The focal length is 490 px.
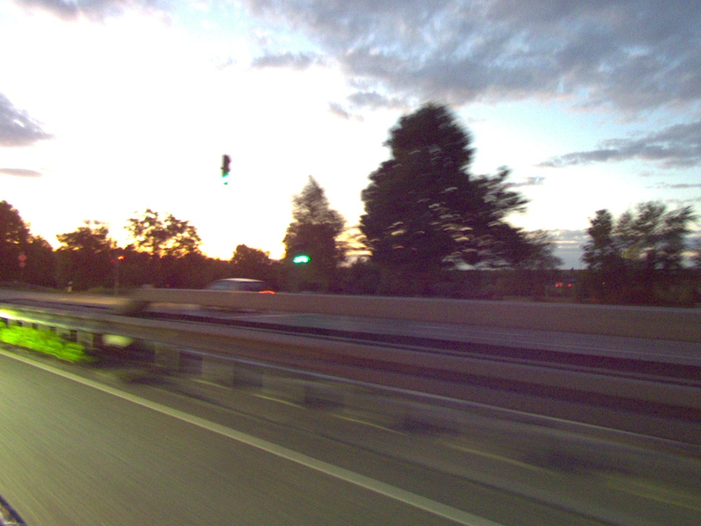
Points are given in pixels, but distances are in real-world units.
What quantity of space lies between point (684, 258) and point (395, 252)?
51456mm

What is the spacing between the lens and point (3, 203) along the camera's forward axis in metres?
77.8

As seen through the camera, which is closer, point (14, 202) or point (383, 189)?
point (383, 189)

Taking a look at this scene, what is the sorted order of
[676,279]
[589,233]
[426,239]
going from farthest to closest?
[589,233]
[676,279]
[426,239]

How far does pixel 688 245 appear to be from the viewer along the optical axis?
62.9 metres

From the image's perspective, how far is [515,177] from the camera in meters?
28.0

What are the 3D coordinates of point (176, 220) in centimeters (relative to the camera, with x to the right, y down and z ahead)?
(-2461, -582, 7100)

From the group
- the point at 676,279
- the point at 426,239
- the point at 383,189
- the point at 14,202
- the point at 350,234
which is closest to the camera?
the point at 426,239

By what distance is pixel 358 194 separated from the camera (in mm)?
31203

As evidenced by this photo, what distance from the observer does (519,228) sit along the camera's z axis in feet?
85.2

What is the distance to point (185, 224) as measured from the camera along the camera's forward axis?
236 feet

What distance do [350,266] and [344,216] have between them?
10.4ft

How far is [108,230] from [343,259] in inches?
1241

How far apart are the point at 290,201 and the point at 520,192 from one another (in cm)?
1355

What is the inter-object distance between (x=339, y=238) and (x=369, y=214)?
3.12 meters

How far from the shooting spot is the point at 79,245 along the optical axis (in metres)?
47.8

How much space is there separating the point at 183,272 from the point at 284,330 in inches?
2459

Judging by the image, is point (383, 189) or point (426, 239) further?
point (383, 189)

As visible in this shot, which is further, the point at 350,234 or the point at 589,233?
the point at 589,233

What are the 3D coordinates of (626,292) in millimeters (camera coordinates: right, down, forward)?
(38454, 3989, 65898)

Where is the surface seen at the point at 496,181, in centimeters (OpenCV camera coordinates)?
(845, -455, 2774)

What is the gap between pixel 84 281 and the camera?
50292 millimetres

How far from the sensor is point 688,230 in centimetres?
6226
